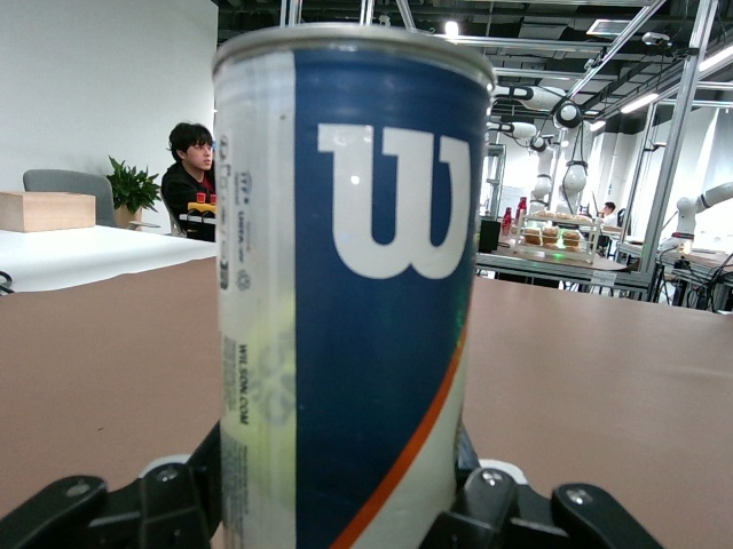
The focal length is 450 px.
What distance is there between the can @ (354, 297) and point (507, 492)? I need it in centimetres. Around 6.5 centimetres.
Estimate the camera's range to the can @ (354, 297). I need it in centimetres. Around 8.3 centimetres.
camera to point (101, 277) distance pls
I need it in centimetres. Around 73.4 centimetres.
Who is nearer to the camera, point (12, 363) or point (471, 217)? Point (471, 217).
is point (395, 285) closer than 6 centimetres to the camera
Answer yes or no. No.
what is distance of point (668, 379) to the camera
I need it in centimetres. Around 54.5 centimetres.
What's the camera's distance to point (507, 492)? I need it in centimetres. Around 10.7 centimetres.
